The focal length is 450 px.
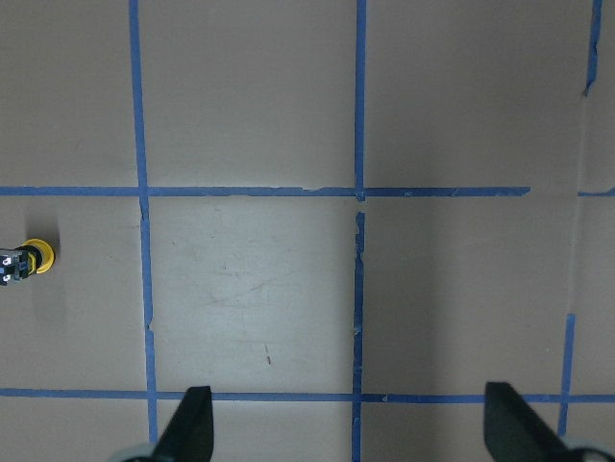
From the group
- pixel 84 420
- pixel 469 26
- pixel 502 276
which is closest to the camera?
pixel 469 26

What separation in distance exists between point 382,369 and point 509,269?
0.600 ft

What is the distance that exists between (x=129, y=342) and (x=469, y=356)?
0.395 meters

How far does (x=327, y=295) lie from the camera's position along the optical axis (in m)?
0.510

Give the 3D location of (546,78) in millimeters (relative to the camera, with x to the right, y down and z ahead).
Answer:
(242, -159, 470)

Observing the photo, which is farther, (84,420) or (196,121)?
(84,420)

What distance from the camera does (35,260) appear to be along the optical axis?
478mm

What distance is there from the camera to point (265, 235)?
501 millimetres

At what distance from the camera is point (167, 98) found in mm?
480

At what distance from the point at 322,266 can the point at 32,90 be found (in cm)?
36.7

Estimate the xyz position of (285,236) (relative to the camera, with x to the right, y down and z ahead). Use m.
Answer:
(-0.033, 0.007, 0.501)

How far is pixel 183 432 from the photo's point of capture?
0.113 meters

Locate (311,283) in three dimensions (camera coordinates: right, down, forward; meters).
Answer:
(-0.004, 0.060, 0.509)

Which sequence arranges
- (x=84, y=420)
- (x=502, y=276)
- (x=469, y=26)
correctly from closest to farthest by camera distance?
1. (x=469, y=26)
2. (x=502, y=276)
3. (x=84, y=420)

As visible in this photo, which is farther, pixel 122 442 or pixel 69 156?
pixel 122 442

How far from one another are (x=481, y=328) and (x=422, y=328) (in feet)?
0.222

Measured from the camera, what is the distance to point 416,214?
495 mm

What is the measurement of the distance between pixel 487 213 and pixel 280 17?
30.3 centimetres

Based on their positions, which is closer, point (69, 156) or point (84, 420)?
point (69, 156)

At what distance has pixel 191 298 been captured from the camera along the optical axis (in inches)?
20.25

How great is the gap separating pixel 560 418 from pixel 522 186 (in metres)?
0.278

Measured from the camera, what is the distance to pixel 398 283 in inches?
19.96

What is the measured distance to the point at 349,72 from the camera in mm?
473
